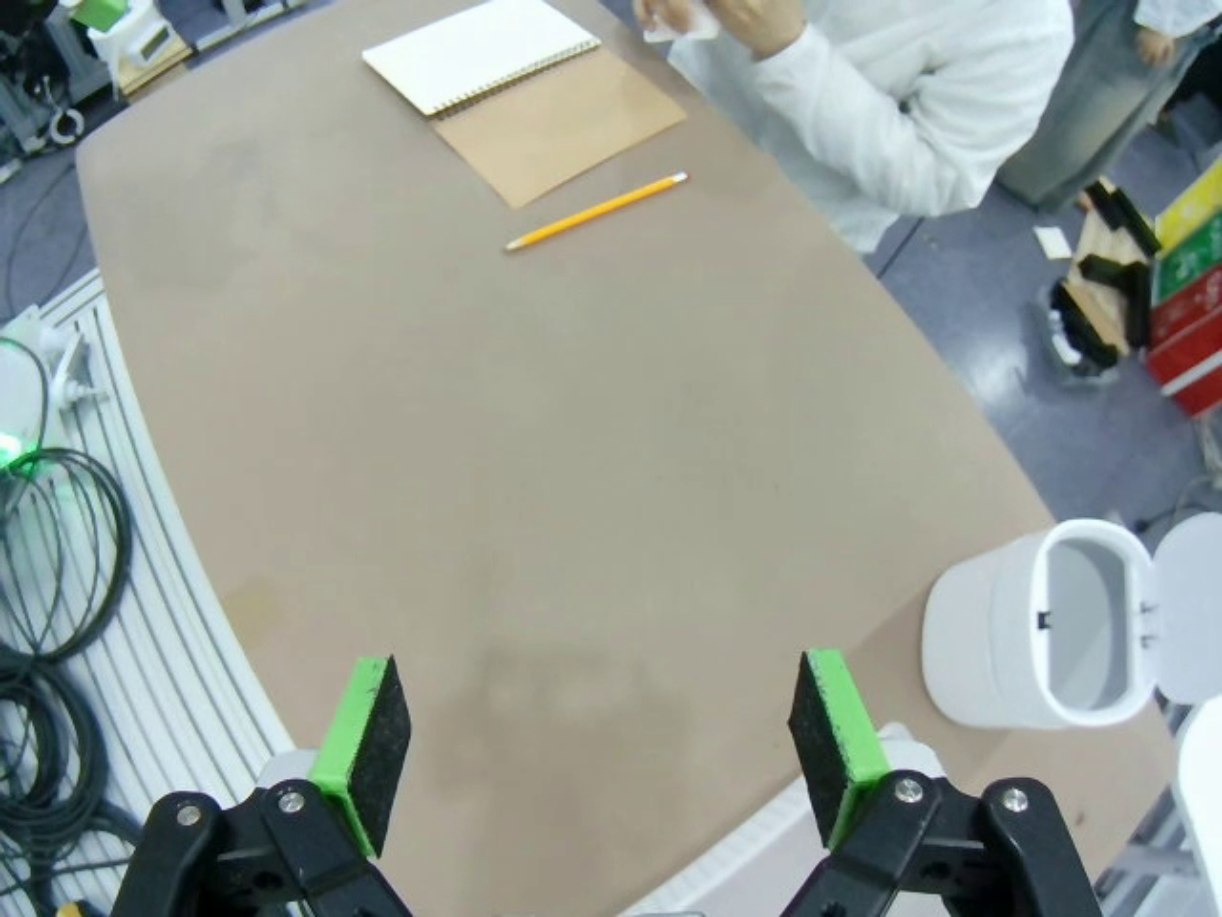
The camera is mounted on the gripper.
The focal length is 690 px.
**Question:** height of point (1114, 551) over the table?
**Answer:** Roughly 12.3cm.

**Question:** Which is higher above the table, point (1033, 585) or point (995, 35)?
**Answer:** Point (995, 35).

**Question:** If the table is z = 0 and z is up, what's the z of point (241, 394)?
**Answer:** Roughly 0.0cm.

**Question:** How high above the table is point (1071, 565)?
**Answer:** Roughly 8.1cm.

